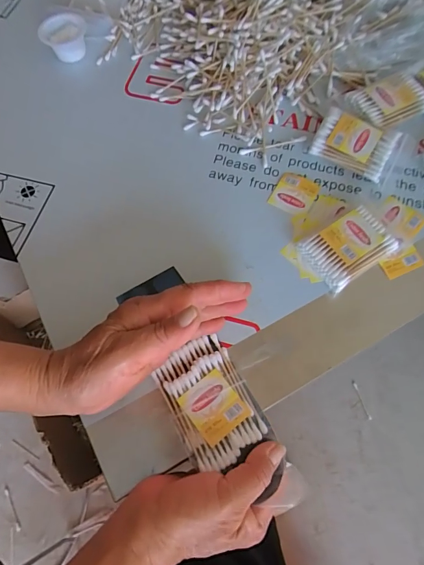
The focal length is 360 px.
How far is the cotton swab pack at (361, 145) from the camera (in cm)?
36.8
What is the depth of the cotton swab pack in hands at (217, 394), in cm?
28.3
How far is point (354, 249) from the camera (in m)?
0.32
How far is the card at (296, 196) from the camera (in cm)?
36.1
